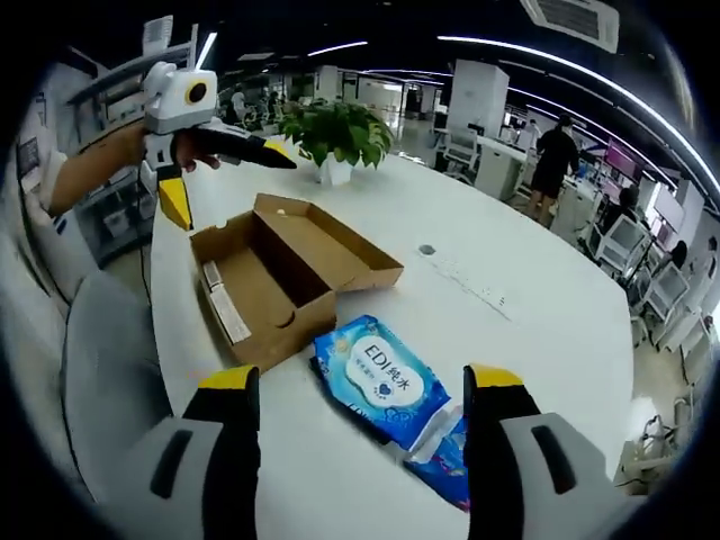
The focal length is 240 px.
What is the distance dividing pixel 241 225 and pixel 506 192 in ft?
10.431

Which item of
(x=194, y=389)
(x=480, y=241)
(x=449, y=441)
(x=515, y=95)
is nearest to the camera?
(x=449, y=441)

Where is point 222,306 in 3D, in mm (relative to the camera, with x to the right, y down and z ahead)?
(-199, 58, 296)

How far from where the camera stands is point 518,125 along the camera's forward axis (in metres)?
4.248

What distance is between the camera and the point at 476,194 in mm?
879

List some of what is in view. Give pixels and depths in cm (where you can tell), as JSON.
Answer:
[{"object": "round cable grommet", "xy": [425, 250]}, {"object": "white paper strip", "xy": [224, 304], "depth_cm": 30.0}, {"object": "white table", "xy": [529, 281], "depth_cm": 47.9}, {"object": "potted plant", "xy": [332, 135], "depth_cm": 63.7}, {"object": "brown cardboard shoe box", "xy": [295, 257], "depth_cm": 36.5}]

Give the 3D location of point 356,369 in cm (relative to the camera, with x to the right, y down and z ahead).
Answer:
(-0.6, 12.9, 27.5)

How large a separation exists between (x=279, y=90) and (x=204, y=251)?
22.185 feet

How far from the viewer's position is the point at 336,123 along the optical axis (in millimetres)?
615

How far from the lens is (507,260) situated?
0.539m

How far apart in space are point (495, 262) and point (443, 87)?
599.8 centimetres

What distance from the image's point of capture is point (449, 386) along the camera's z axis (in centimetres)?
29.5

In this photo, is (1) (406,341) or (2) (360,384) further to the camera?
(1) (406,341)

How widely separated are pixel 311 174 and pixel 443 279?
2.212ft

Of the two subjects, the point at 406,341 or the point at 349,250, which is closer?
the point at 406,341

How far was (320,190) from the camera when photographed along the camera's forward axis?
2.501 ft

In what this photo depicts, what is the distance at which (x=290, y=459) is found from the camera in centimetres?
20.6

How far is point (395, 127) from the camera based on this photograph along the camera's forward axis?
5152 millimetres
